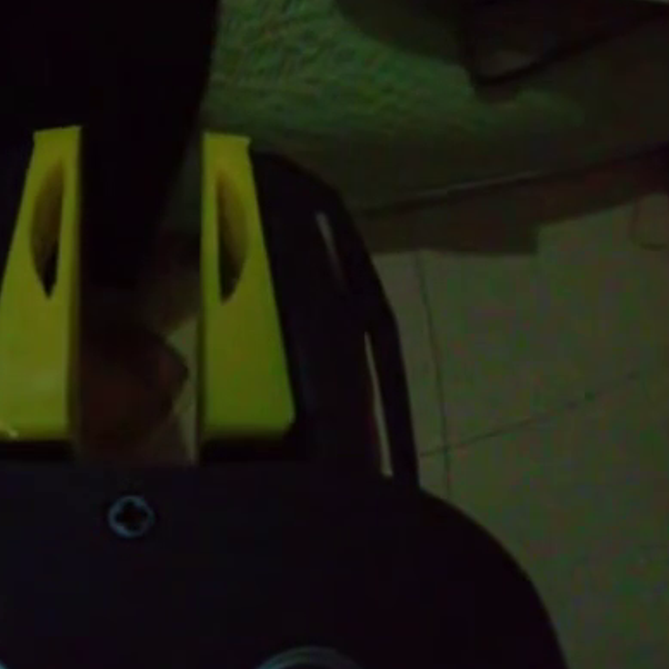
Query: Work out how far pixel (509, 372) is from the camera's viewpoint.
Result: About 93.1 cm
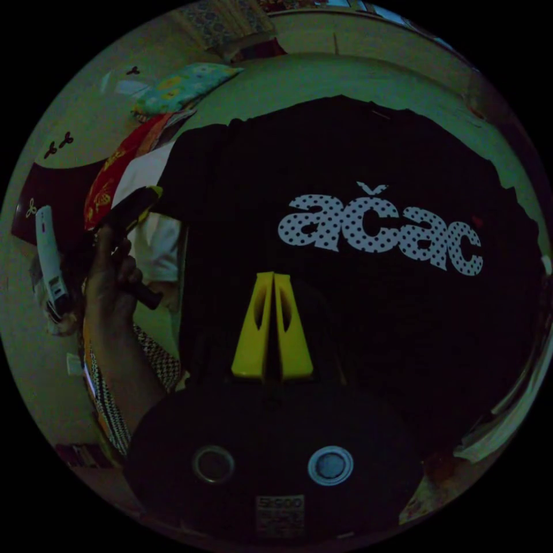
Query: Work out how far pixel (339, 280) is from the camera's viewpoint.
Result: About 27.8 cm
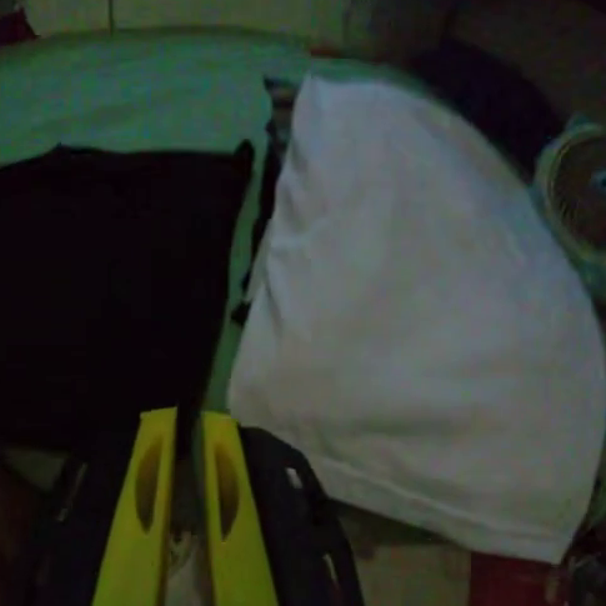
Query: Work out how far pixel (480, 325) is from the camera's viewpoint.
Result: About 37.8 cm
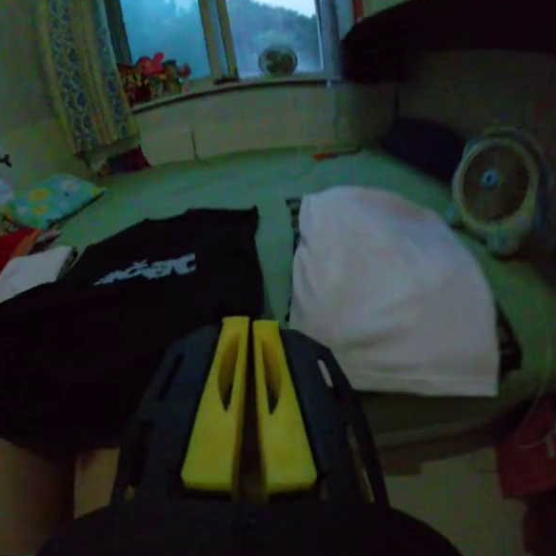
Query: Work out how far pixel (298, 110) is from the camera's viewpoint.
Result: About 245.9 cm
